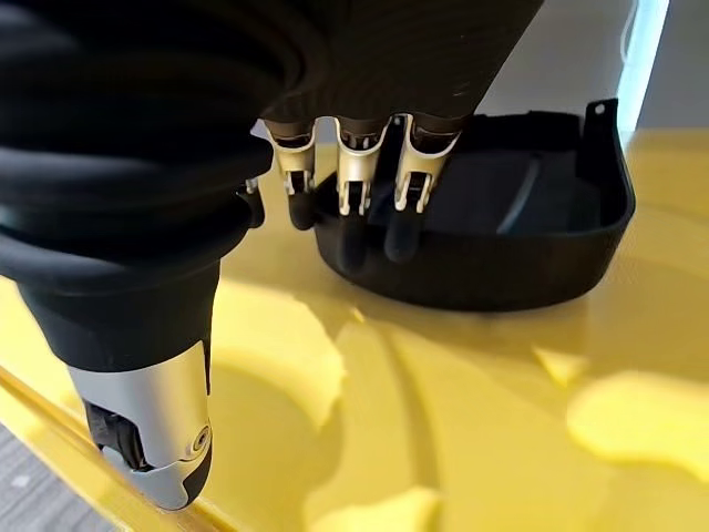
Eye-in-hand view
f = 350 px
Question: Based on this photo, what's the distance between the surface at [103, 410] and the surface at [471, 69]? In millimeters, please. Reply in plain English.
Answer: The surface at [103, 410] and the surface at [471, 69] sit about 102 millimeters from each other.

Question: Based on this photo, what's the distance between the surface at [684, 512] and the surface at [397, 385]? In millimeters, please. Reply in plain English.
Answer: The surface at [684, 512] and the surface at [397, 385] sit about 88 millimeters from each other.

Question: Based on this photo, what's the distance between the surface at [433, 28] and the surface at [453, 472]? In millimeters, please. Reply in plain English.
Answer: The surface at [433, 28] and the surface at [453, 472] sit about 118 millimeters from each other.

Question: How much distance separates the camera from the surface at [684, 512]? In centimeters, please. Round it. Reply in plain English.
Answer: From the viewpoint of this photo, the surface at [684, 512] is 9 centimeters away.

